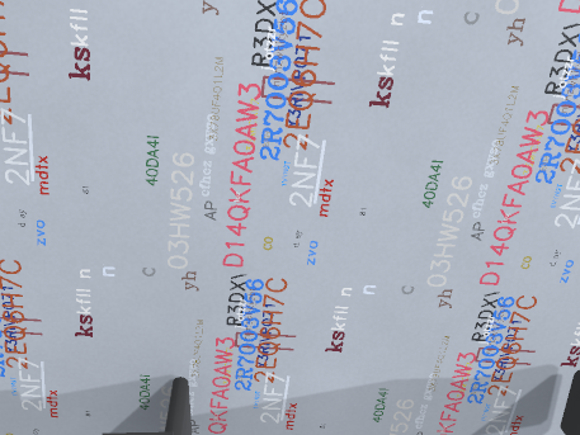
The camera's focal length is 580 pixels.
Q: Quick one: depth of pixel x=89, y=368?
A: 129 millimetres
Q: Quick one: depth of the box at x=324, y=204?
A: 120 millimetres
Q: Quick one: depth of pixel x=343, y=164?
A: 117 millimetres
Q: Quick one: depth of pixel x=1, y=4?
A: 99 millimetres
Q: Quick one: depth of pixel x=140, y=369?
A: 131 millimetres
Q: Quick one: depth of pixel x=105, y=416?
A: 135 millimetres
